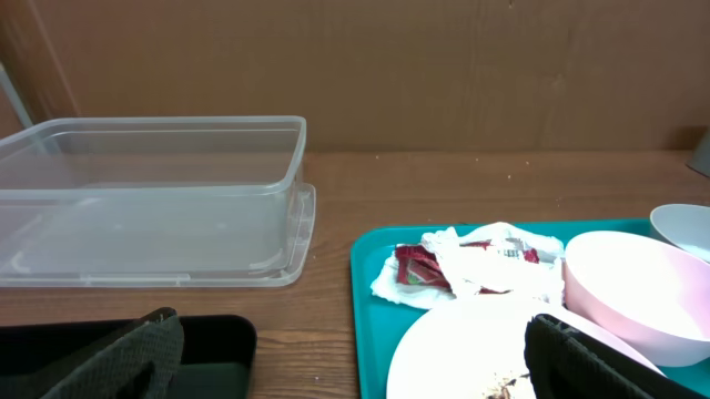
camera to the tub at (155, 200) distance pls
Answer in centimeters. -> 29.8 centimeters
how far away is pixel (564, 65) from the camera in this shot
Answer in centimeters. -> 54.9 centimeters
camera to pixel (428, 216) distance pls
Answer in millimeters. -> 443 millimeters
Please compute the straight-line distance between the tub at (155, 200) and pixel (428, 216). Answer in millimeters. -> 295 millimeters
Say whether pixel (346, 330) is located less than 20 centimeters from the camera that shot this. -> no
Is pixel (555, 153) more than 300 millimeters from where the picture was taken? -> yes
